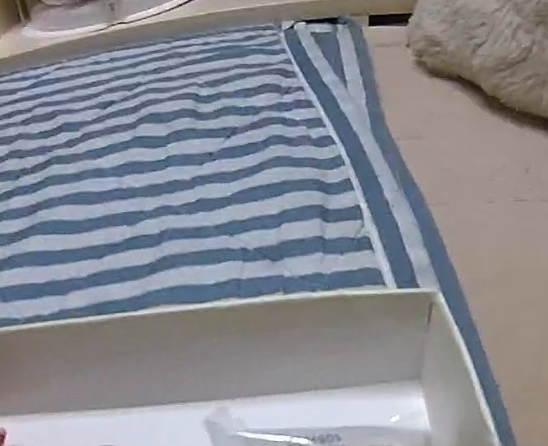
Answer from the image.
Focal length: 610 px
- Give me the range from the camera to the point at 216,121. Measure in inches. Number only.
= 15.2
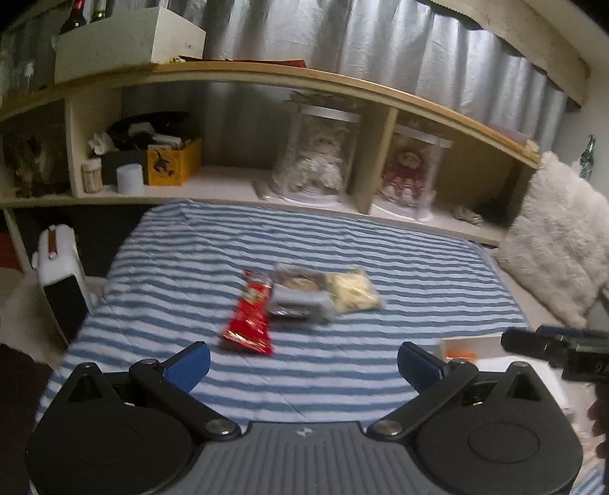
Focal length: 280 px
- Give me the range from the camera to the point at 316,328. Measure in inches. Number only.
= 14.4
